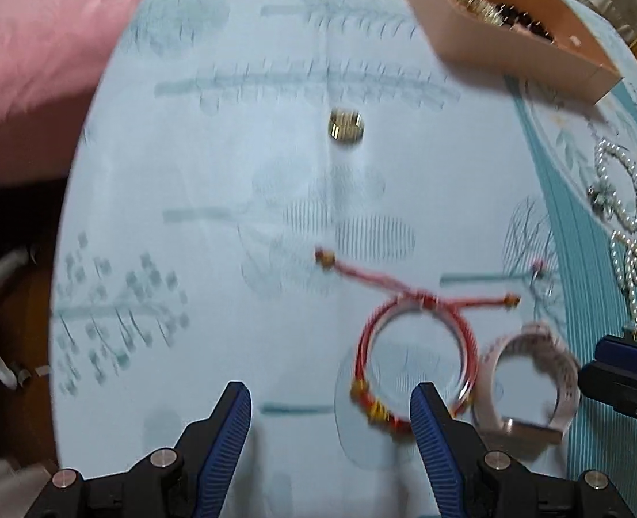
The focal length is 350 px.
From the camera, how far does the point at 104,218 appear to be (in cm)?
16.3

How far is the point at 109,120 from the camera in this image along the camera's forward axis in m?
0.182

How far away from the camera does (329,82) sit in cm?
20.1

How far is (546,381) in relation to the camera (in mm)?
159

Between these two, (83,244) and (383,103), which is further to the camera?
(383,103)

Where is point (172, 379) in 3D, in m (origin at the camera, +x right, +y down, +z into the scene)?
(-0.067, 0.053, 0.144)

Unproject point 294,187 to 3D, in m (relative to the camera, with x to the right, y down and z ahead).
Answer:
(-0.012, -0.036, 0.177)

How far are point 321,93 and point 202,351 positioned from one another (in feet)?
0.519

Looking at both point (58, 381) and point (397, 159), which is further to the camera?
point (397, 159)

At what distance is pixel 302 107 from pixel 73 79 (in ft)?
1.560

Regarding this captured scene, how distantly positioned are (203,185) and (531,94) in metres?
0.253

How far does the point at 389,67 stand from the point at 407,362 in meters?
0.186

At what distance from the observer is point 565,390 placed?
0.156 meters

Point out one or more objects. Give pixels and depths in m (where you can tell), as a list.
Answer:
- pale pink watch band (567,372)
- red cord bracelet (364,355)
- shallow pink box (501,44): 0.195 m

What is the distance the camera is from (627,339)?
0.412 feet

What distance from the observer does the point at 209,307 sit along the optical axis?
0.155 m

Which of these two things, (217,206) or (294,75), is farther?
(294,75)

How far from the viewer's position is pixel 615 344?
12.8 cm
